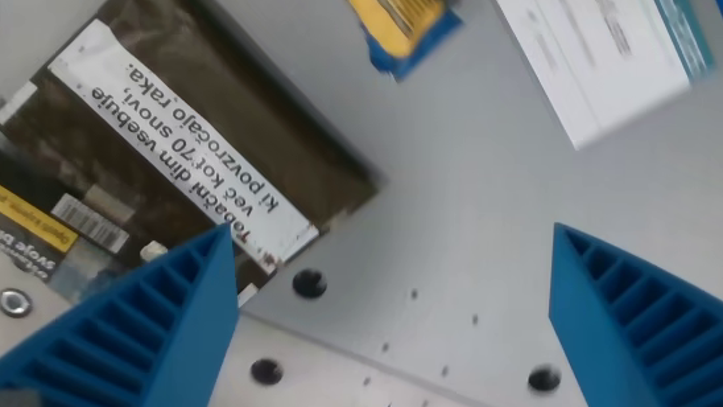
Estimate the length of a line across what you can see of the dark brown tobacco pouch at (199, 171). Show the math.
Physical span ~ 14.3 cm
Edges: (71, 38), (286, 260)
Span in pixels = sqrt((286 - 71)**2 + (260 - 38)**2) = 309 px
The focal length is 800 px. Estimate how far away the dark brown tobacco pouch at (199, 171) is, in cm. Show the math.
Distance from the camera = focal length * physical span / span in pixels = 800 * 14.3 / 309 = 37.0 cm
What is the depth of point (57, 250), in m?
0.375
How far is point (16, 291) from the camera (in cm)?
41.9
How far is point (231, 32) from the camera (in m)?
0.363
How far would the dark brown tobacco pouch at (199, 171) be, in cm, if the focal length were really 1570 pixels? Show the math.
Distance from the camera = focal length * physical span / span in pixels = 1570 * 14.3 / 309 = 72.7 cm
